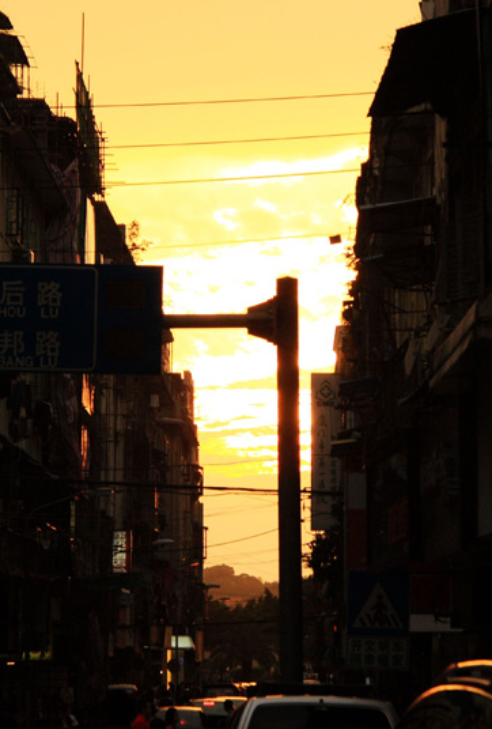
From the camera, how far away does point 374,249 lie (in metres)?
31.4

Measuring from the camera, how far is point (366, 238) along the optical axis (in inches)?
1436

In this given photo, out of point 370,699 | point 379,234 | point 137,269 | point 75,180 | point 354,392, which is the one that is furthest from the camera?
point 75,180

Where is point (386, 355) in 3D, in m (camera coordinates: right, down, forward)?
(3.23, -0.20, 41.66)

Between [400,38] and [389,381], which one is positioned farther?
[389,381]

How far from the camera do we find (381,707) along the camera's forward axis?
573 inches

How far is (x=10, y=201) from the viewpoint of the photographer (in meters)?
52.4

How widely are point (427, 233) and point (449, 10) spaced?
5349 millimetres

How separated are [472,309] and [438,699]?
9.67 meters

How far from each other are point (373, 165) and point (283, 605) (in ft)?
51.9

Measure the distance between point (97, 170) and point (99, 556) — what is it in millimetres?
17412

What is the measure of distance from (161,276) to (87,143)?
50842 millimetres

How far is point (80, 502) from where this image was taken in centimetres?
7227

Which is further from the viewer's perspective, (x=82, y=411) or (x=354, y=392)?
(x=82, y=411)

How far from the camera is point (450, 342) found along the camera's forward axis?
18926mm

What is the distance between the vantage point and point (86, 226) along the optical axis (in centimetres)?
7240

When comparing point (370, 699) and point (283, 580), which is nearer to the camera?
point (370, 699)

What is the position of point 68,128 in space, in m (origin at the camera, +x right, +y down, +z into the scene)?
(-6.16, -8.18, 62.66)

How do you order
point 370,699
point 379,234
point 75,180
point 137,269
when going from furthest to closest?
point 75,180
point 379,234
point 137,269
point 370,699

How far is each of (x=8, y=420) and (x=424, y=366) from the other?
86.8ft

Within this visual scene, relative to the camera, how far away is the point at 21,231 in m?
54.4

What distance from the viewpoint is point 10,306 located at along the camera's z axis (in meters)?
20.6

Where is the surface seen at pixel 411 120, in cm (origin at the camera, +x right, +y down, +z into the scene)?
(295, -435, 3219)
